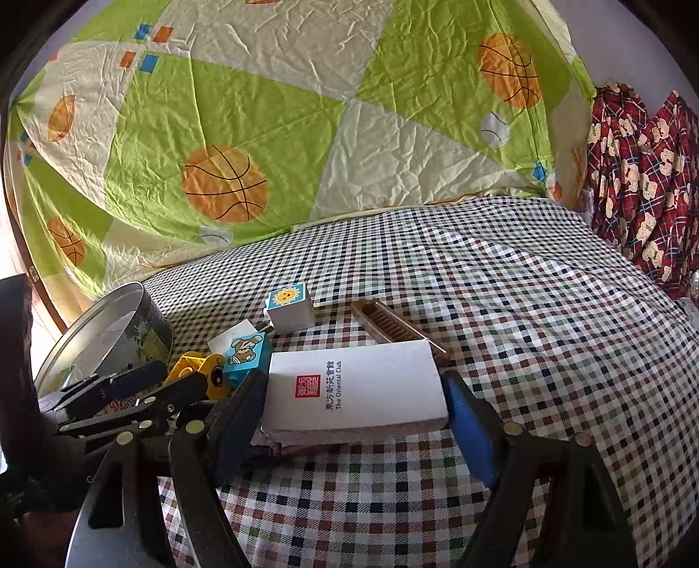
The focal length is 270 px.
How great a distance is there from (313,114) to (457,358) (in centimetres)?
39.4

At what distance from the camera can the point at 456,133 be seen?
0.366m

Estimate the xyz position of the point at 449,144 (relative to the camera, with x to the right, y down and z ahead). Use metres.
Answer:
(0.164, -0.264, 0.378)

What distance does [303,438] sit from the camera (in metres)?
0.099

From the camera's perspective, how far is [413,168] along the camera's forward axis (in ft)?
1.328

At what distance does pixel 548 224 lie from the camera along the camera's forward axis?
0.325 metres

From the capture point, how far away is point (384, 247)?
0.355 meters

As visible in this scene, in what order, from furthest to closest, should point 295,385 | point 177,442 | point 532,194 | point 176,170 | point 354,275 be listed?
point 532,194, point 176,170, point 354,275, point 295,385, point 177,442

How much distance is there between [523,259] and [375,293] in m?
0.180

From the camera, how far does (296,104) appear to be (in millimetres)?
330

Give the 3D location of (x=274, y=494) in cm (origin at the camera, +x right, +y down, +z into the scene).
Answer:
(-4.7, 11.5, 12.5)

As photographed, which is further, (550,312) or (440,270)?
(440,270)

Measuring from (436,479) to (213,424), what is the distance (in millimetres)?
117

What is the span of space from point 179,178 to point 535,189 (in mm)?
664

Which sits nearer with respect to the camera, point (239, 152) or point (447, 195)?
point (239, 152)

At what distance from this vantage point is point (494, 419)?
0.074 m

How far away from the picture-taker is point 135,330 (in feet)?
0.653
